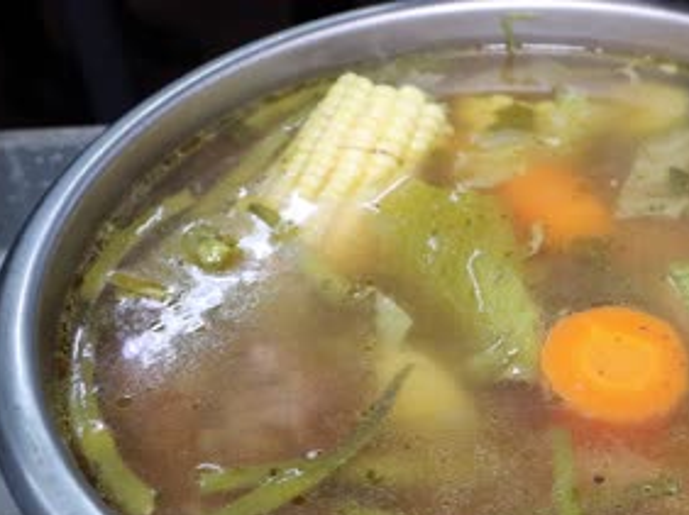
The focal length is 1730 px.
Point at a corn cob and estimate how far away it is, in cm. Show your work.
Pixel: (355, 145)
Edges: (257, 198), (431, 101)
Size in the image = sqrt((431 - 257)**2 + (198 - 101)**2) = 199 px
True size ~ 5.8 cm
Depth = focal length * true size / size in the image = 1730 * 5.8 / 199 = 50.4 cm
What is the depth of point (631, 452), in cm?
43.1
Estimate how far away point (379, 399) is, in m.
0.440
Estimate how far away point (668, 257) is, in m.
0.480
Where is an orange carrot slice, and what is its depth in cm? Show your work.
Pixel: (616, 367)
Edges: (543, 347), (687, 384)
Size in the image = sqrt((687 - 543)**2 + (384 - 347)**2) = 149 px
True size ~ 3.8 cm
Depth = focal length * true size / size in the image = 1730 * 3.8 / 149 = 44.1 cm
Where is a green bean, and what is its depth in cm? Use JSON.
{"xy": [296, 474], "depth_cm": 42.2}
